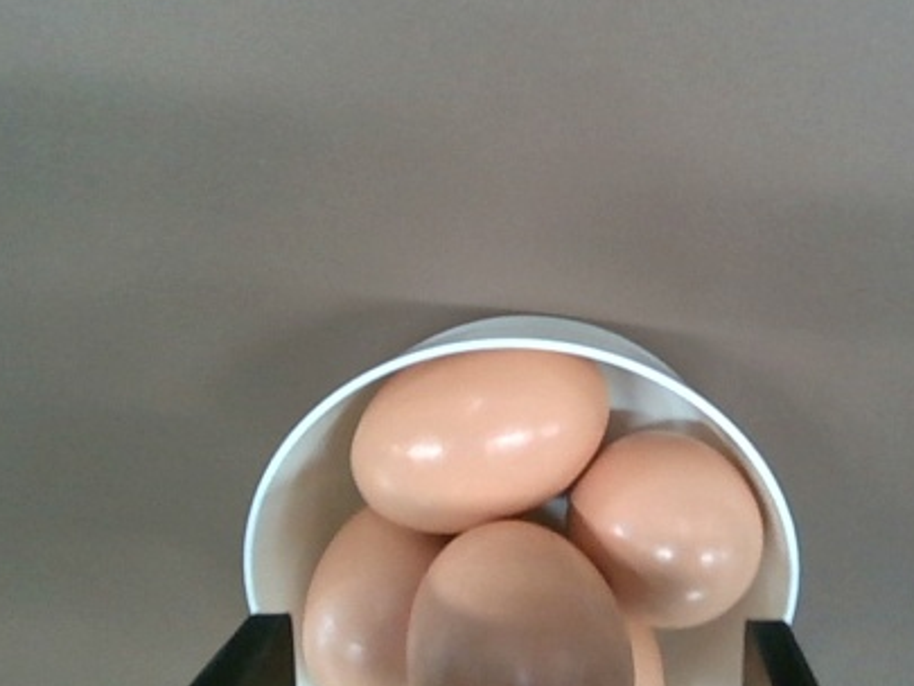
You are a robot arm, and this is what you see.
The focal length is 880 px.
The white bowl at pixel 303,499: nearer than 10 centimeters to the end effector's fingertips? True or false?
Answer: True
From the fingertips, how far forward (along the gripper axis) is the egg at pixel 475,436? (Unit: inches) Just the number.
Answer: 0.9
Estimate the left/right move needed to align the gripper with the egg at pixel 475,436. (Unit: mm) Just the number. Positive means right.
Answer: -11
